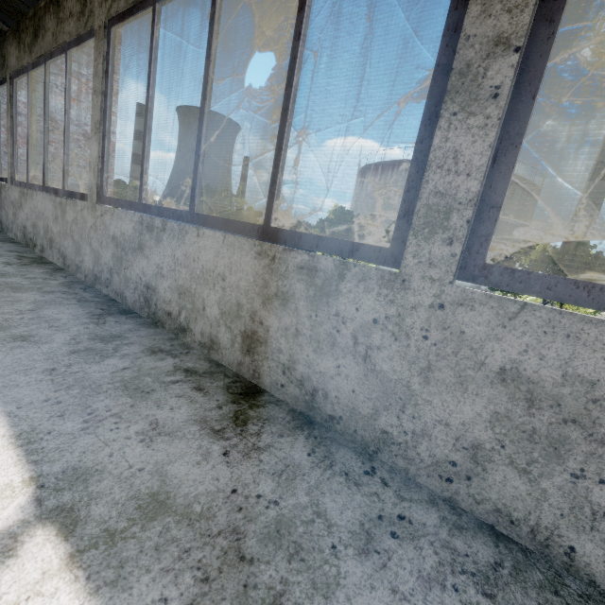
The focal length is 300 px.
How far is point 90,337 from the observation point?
192 cm

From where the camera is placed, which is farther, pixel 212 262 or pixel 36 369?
pixel 212 262

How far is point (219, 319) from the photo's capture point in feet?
6.26

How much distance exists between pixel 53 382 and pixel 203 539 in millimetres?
1085

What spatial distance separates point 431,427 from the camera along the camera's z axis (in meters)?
1.19

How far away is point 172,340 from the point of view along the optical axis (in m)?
2.12

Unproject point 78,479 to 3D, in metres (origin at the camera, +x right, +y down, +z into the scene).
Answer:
(-0.70, 0.56, 0.95)

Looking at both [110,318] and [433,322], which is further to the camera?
[110,318]

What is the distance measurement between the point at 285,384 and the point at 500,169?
4.32ft

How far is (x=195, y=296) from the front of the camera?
2045 mm

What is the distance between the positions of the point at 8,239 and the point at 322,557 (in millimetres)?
6066

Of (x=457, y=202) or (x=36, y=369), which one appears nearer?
(x=457, y=202)

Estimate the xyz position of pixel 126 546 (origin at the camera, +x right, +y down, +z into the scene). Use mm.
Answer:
(-462, 641, 793)

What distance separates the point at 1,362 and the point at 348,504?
174cm

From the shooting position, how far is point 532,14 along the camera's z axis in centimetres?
95

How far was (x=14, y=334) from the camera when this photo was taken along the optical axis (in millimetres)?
1783

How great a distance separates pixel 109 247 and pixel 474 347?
118 inches

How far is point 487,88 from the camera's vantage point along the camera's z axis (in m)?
1.02

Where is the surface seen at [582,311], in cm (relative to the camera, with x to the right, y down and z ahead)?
(1732, 55, 1869)

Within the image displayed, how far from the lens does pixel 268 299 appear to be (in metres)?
1.65

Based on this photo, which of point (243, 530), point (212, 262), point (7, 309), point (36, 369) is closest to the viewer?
point (243, 530)

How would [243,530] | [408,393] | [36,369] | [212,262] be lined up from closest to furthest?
[243,530] < [408,393] < [36,369] < [212,262]

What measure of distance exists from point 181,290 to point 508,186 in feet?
6.36
